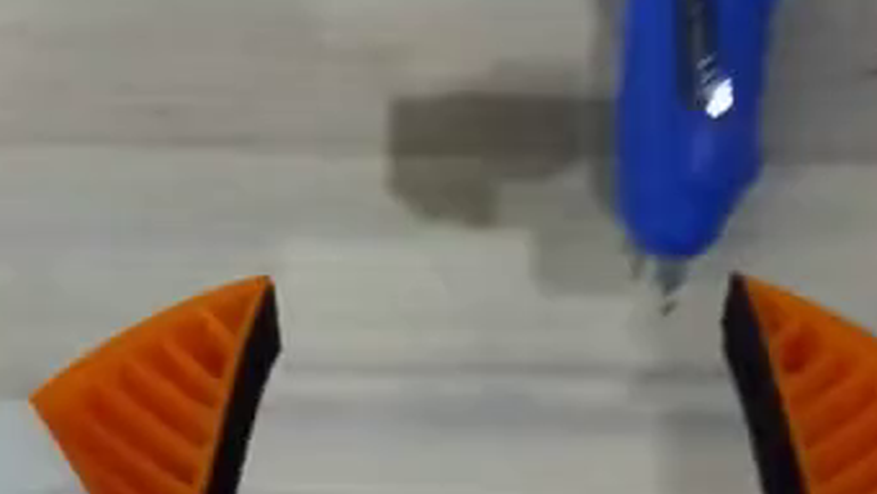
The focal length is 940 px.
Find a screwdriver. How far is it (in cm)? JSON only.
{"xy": [703, 21], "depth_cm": 29.0}
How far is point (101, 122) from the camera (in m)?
0.354
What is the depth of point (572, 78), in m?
0.338
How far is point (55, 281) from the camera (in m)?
0.375
